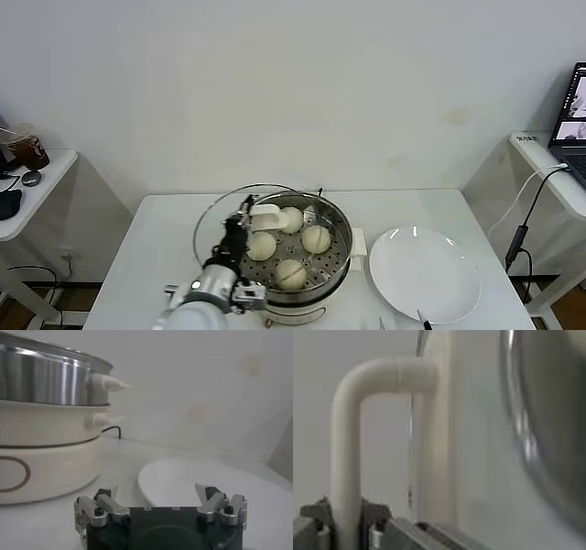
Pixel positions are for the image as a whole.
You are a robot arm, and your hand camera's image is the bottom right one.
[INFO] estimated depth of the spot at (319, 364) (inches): 21.3
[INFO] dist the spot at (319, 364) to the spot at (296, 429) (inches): 3.2
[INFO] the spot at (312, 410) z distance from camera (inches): 21.3
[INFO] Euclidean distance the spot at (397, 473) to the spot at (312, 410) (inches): 5.0
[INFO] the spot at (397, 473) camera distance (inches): 22.5
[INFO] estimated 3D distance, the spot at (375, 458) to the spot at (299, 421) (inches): 3.9
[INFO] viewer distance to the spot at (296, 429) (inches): 21.1
